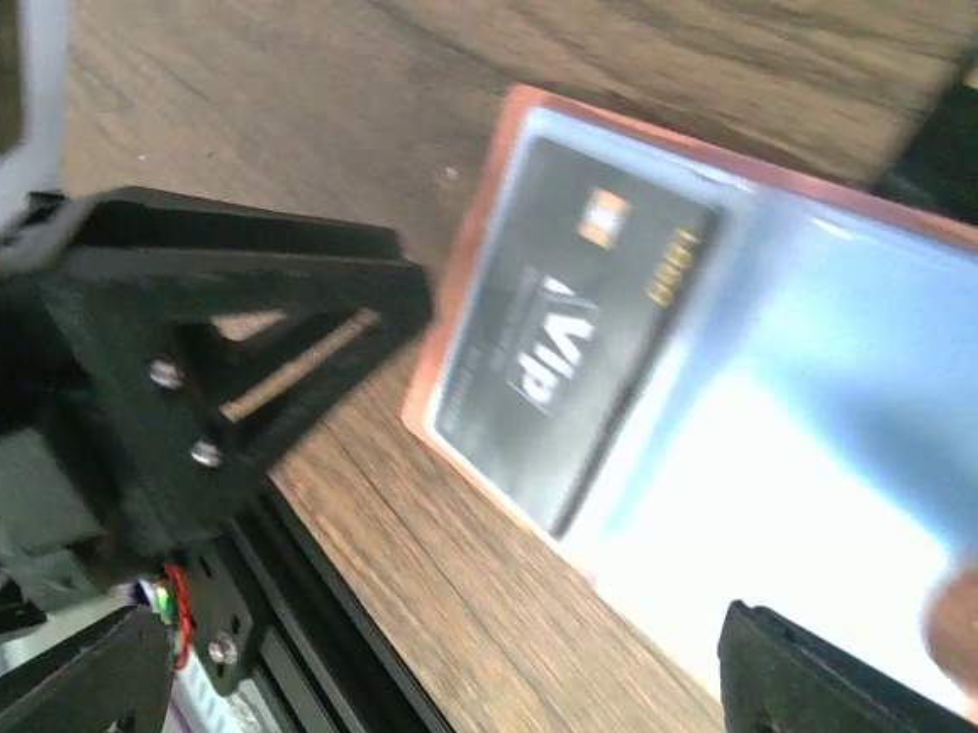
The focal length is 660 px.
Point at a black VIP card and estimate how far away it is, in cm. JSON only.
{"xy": [592, 258], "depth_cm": 15.0}
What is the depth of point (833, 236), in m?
0.117
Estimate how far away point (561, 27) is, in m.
0.163
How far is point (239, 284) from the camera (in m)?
0.135
